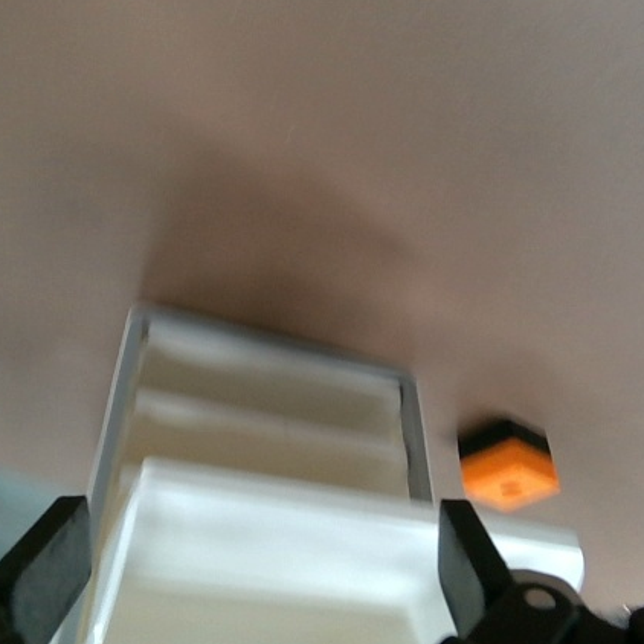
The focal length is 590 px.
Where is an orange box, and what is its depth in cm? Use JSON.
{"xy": [508, 469], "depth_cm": 63.2}
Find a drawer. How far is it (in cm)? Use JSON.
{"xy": [266, 406], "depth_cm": 55.6}
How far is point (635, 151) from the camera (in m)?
0.391
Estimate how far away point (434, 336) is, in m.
0.549
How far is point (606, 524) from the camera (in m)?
0.871
